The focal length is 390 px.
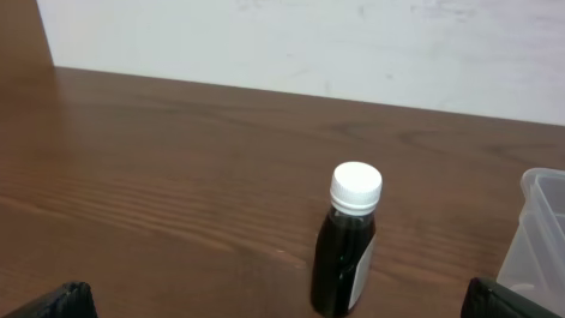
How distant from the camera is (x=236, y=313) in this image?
279mm

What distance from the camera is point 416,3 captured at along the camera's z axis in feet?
1.71

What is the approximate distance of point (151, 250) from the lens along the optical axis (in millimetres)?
328

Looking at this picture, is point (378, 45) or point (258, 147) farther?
point (378, 45)

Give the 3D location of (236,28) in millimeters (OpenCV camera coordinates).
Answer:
(-70, -199, 592)

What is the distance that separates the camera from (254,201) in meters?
0.39

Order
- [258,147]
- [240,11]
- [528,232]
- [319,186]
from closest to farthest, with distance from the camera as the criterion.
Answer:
1. [528,232]
2. [319,186]
3. [258,147]
4. [240,11]

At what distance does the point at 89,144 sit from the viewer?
1.545 ft

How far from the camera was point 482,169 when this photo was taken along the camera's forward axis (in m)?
0.46

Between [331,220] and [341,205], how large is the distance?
1.6 centimetres

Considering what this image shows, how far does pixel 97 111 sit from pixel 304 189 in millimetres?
334

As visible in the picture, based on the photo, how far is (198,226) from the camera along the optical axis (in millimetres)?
355

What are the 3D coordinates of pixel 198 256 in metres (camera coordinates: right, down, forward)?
(-0.071, 0.082, 0.325)

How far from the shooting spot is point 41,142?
47.2 cm

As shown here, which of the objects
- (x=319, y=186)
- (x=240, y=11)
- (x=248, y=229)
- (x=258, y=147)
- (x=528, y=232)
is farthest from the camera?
(x=240, y=11)

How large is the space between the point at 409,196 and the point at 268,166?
0.16m

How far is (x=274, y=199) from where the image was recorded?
1.290ft

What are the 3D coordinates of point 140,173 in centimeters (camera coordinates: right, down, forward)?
(-15.6, 1.6, 42.3)

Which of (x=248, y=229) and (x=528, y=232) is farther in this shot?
(x=248, y=229)

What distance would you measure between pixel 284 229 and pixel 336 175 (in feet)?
0.45

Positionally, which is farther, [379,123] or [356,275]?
[379,123]

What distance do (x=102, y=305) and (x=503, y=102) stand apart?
1.845 ft

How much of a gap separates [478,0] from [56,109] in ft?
1.94
